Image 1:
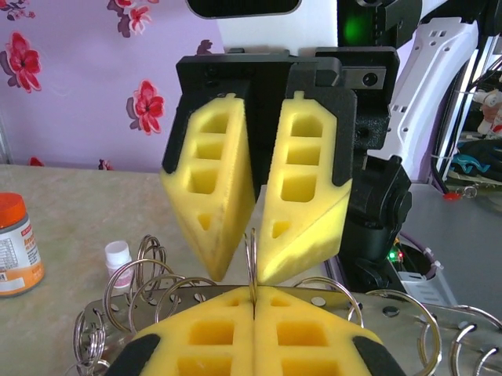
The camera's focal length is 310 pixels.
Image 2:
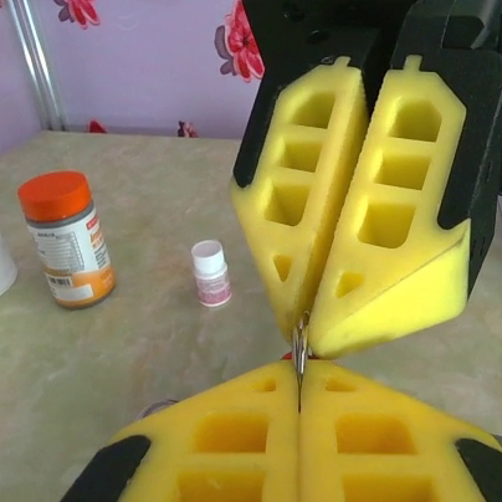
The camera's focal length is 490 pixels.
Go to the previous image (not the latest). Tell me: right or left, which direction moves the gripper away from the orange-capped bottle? right
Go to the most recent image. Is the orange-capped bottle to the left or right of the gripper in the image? left
